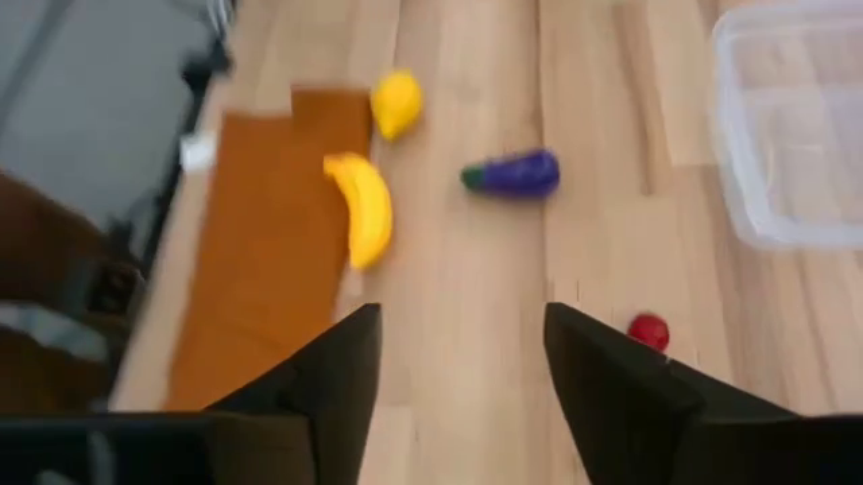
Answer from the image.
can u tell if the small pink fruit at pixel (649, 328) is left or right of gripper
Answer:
right
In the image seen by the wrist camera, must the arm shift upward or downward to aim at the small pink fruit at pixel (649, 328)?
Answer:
down
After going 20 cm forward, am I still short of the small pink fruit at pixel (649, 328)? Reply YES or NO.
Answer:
NO
